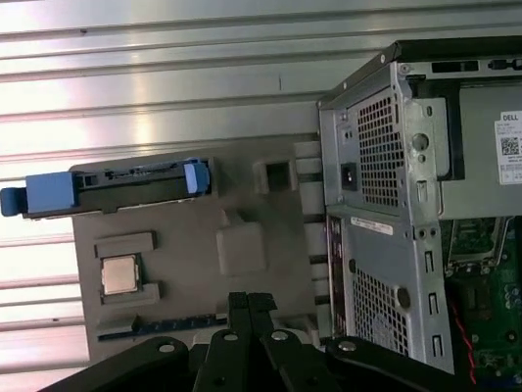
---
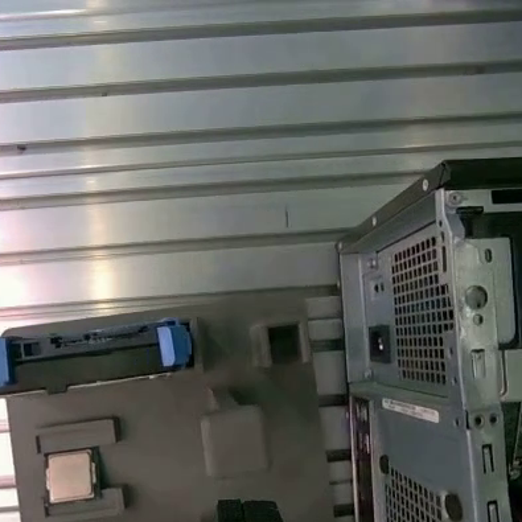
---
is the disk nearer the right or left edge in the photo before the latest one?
left

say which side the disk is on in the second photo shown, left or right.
left

